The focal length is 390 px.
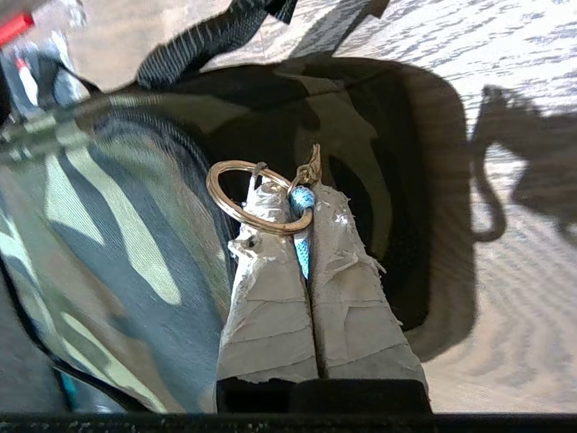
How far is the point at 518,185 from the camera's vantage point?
9.04 inches

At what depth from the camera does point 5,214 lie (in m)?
0.261

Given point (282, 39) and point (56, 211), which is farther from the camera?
point (282, 39)

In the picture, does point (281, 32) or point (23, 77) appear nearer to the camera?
point (281, 32)

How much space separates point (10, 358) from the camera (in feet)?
2.107

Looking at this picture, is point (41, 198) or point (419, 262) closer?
point (41, 198)

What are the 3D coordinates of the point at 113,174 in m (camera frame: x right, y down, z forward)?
(-0.076, -0.018, 0.163)

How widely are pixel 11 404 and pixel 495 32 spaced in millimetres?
851

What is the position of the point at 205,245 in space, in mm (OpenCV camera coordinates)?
(-32, 11, 146)

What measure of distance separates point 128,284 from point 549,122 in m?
0.233

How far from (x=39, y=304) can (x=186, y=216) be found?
224 mm

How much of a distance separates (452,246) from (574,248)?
0.065 metres

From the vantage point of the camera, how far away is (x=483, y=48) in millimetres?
215

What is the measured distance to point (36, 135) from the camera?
0.211m

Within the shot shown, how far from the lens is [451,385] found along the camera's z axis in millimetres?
297

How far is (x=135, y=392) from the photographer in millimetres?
238

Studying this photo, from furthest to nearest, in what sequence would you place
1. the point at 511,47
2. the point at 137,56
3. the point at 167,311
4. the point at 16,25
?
the point at 16,25 > the point at 137,56 > the point at 511,47 > the point at 167,311

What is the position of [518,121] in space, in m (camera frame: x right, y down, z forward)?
(0.125, -0.052, 0.218)

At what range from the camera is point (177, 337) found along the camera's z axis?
0.183m

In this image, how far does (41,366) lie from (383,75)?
773mm

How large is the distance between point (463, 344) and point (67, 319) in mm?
281

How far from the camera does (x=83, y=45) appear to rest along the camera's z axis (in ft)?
1.462

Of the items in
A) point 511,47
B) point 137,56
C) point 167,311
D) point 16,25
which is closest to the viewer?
point 167,311
